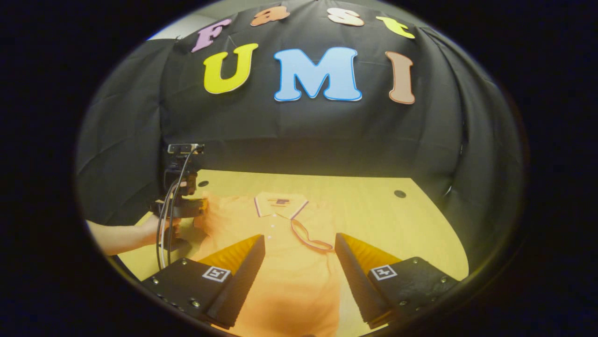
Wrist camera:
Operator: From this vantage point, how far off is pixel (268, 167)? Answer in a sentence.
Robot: The camera's distance to pixel (268, 167) comes out to 66.4 cm.
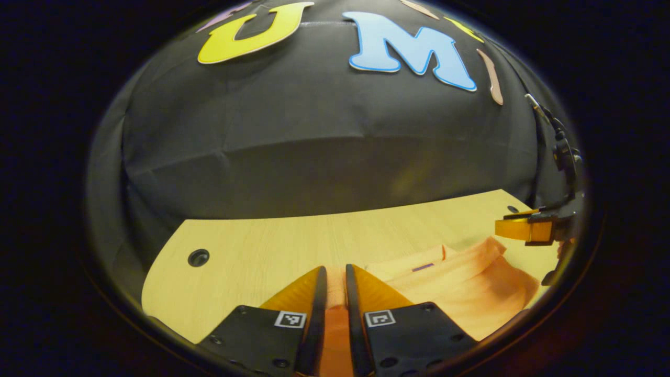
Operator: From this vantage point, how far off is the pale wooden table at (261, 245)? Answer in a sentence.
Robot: The camera's distance to the pale wooden table at (261, 245) comes out to 26.8 cm.
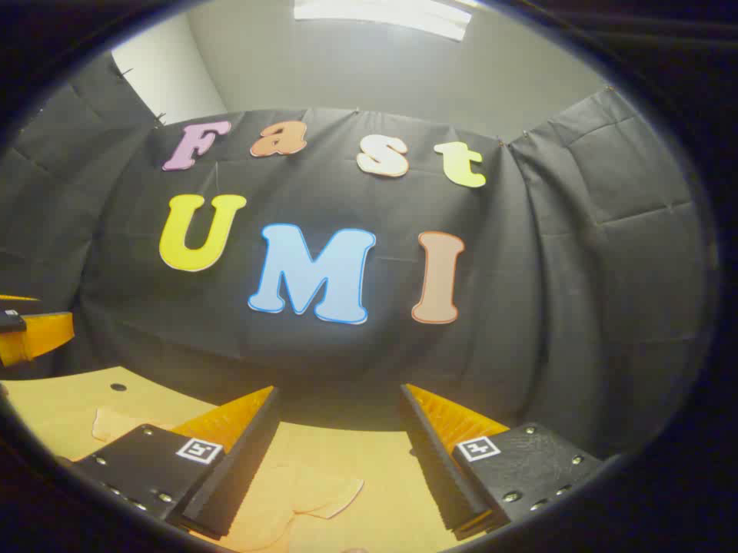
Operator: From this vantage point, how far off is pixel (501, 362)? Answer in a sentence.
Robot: The camera's distance to pixel (501, 362) comes out to 67.1 cm.
